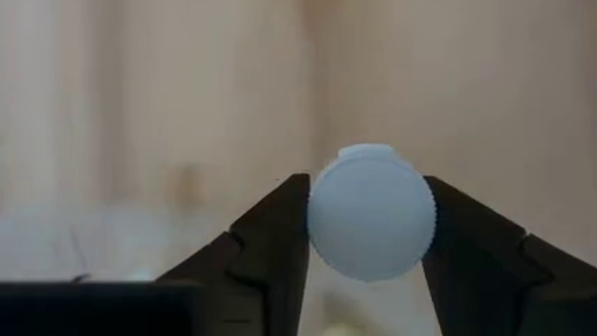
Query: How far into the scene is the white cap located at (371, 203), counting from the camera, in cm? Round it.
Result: 9
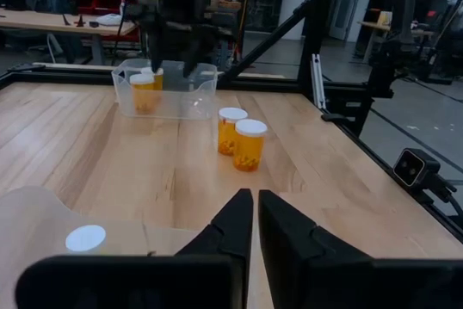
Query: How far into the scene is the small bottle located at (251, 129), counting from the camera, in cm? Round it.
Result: 39
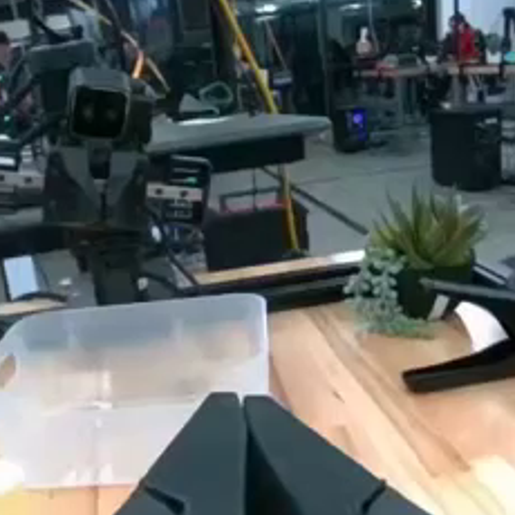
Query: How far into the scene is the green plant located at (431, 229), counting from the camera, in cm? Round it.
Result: 65
